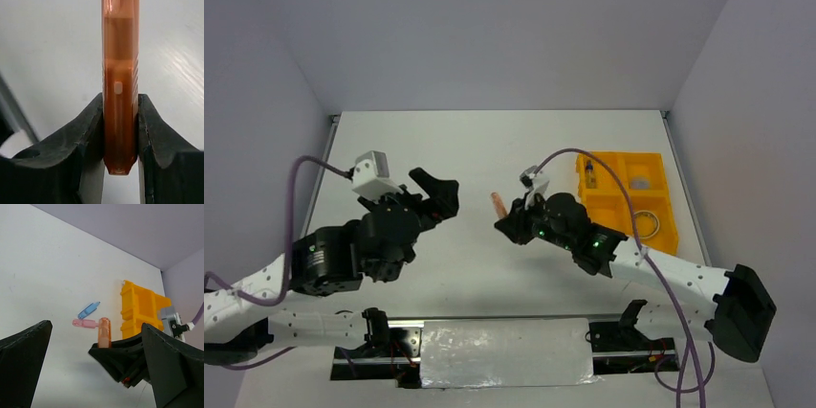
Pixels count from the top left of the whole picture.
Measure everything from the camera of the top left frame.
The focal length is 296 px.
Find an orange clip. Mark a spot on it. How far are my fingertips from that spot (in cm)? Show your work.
Where the fingertips would meet: at (122, 101), depth ≈ 14.9 cm
Orange clip: at (120, 35), depth ≈ 10.2 cm
Ahead = object depth - fingertip depth = 10.2 - 14.9 = -4.7 cm
Right of the fingertips ≈ 0.1 cm
Down from the fingertips ≈ -2.9 cm
Distance = sqrt(ahead^2 + right^2 + down^2) = sqrt((-4.7)^2 + 0.1^2 + (-2.9)^2) = 5.5 cm
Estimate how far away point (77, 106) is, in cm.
38.5
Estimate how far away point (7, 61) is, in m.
0.467
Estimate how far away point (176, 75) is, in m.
0.344
